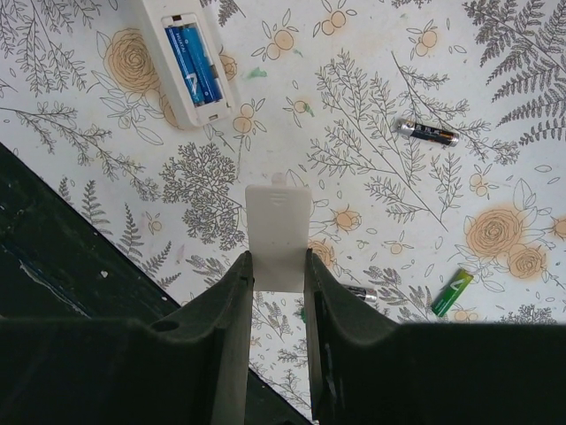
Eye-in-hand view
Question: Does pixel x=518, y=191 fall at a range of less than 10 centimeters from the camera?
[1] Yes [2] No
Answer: [2]

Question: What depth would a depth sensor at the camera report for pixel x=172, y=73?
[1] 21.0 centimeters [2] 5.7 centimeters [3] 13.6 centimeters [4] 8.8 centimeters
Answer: [1]

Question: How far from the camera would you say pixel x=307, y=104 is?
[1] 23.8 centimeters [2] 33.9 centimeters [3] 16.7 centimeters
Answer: [1]

